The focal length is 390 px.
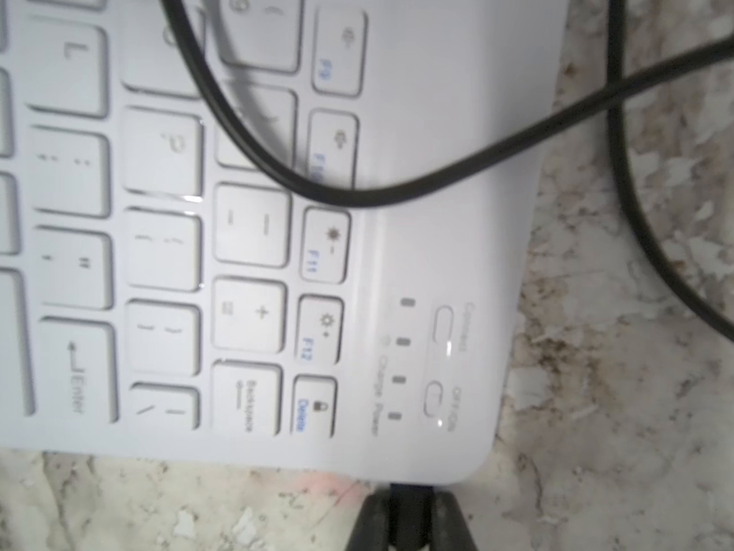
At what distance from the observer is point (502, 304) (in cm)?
7.8

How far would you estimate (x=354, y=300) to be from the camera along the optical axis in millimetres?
78

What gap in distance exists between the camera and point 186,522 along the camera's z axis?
0.311ft

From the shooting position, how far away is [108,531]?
9.6cm

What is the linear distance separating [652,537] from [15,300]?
0.156 metres

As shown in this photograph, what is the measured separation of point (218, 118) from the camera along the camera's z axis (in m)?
0.070

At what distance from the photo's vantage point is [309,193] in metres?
0.072

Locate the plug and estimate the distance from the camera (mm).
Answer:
(408, 509), 89 mm

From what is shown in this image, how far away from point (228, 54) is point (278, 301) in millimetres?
41

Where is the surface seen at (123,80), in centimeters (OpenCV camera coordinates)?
(-4.2, -3.1, 7.3)

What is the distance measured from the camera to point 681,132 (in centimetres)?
7.8

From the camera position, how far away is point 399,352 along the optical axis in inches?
3.12

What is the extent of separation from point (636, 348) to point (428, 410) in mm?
51

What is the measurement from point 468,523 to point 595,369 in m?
0.048

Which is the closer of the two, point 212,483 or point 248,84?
point 248,84

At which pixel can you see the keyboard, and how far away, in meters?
(82, 255), 0.078 meters

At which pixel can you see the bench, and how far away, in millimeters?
(682,434), 89 millimeters

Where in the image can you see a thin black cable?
(441,177)

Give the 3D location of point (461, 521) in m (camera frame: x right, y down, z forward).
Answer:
(0.020, 0.049, 0.079)

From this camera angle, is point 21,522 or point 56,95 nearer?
point 56,95
